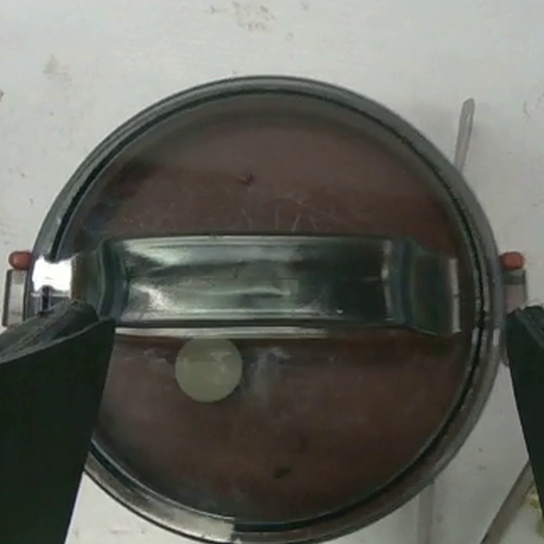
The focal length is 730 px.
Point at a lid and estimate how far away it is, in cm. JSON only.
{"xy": [322, 263], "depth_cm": 18.7}
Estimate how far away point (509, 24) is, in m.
0.437
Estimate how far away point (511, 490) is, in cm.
37.4
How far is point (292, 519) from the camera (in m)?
0.210
